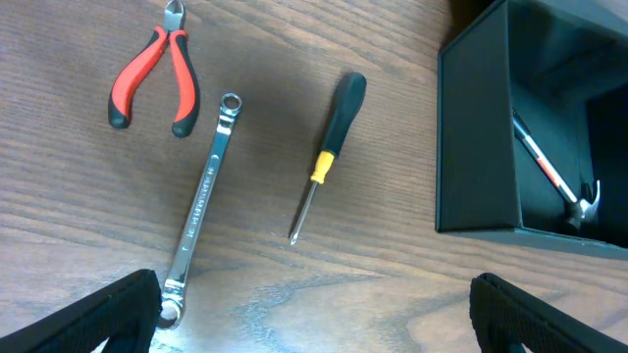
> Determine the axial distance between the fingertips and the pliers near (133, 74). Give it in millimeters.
158 millimeters
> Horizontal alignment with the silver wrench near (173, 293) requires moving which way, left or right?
left
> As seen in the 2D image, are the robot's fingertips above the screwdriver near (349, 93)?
no
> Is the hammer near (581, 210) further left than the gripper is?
no
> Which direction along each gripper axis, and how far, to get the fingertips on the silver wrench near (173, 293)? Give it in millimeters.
91 millimeters left, 84 millimeters down, 79 millimeters forward
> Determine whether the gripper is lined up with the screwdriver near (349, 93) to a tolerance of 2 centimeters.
no
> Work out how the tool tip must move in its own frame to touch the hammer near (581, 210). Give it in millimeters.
259 millimeters right, 92 millimeters down, 192 millimeters forward
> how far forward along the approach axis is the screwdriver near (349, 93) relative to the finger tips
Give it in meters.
0.191 meters
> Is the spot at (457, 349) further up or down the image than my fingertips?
down
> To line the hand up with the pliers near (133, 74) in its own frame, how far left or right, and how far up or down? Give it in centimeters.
12.6 centimeters left, 4.0 centimeters up
